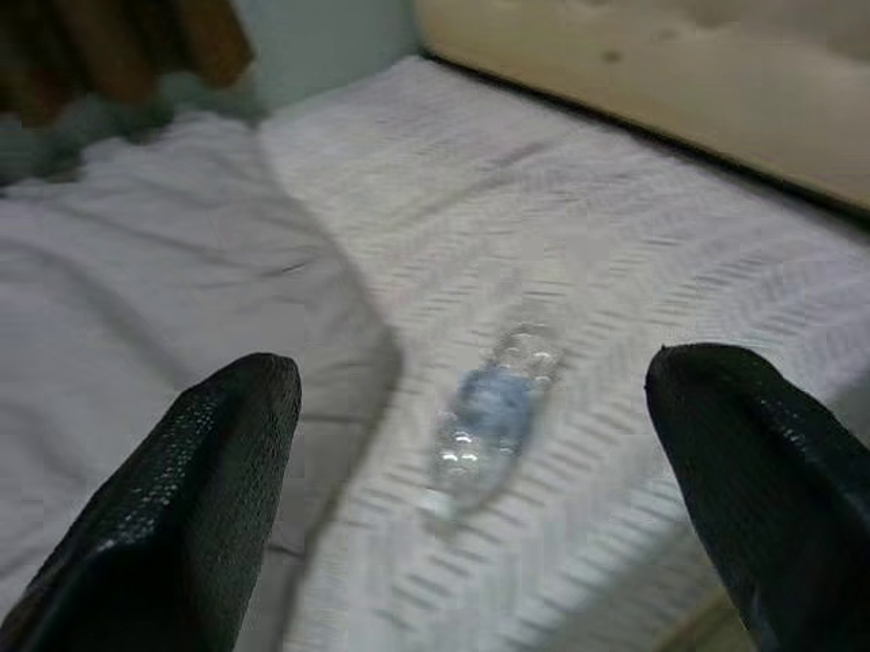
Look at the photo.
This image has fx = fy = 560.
Q: Suppose the image is cut down the middle and the two halves trade places. Would the orange fabric near (64,48) then sit in the right-hand half?
A: yes
Q: For the orange fabric near (64,48) to be kept by the crop, which half of the frame should be trimmed off, right or left?
A: right
